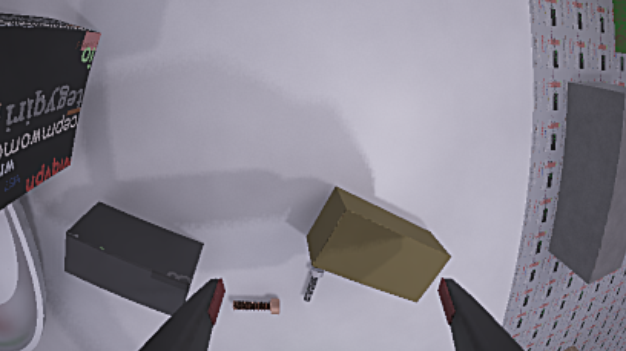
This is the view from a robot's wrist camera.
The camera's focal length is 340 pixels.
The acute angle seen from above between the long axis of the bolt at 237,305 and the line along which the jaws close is 5 deg.
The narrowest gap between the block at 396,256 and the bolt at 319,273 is 1.2 centimetres.
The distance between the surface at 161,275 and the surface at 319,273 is 7.9 centimetres.
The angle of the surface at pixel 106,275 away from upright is 90 deg.
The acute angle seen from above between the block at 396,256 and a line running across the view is 28 deg.
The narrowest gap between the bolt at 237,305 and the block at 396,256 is 4.1 centimetres.
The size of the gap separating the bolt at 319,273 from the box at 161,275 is 5.7 centimetres.
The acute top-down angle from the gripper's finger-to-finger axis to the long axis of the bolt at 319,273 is 72 deg.
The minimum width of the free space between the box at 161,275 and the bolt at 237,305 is 2.5 centimetres.
